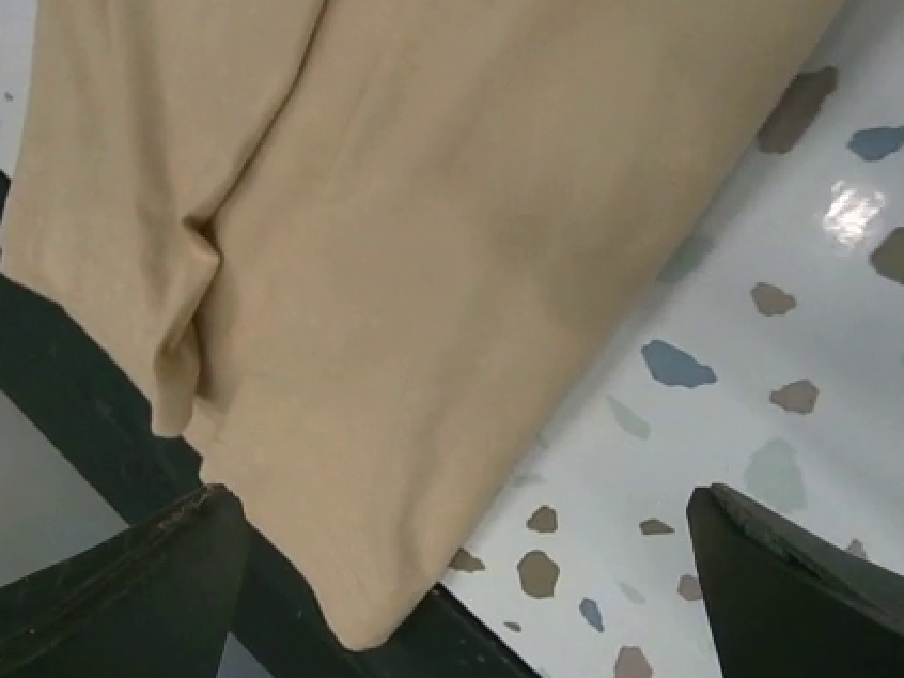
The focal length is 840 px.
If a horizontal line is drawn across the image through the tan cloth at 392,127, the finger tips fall below it.
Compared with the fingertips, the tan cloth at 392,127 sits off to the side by 2.1 cm left.
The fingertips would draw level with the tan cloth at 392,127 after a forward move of 12.3 cm.
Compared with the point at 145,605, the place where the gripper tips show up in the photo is higher.
